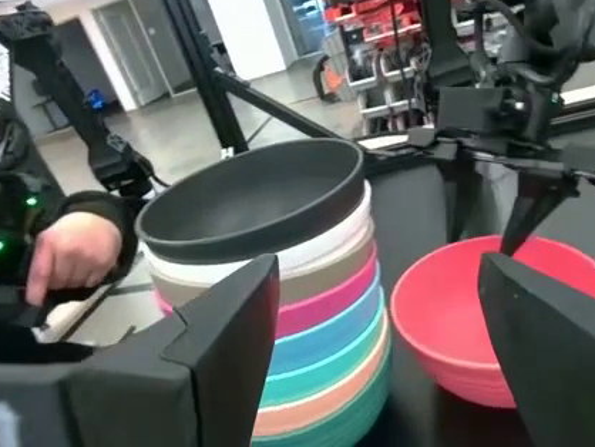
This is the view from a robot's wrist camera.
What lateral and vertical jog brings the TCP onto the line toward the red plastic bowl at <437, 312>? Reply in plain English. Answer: The move is 7.3 cm right and 16.5 cm down.
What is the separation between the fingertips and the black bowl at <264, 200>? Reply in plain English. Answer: approx 25.0 cm
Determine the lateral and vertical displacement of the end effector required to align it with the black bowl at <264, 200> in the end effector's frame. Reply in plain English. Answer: The sideways and vertical offset from the gripper's axis to the black bowl at <264, 200> is 6.4 cm left and 7.3 cm down.
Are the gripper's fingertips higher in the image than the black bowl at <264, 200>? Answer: No.
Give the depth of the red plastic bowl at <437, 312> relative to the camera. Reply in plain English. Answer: It's 37.1 cm away.
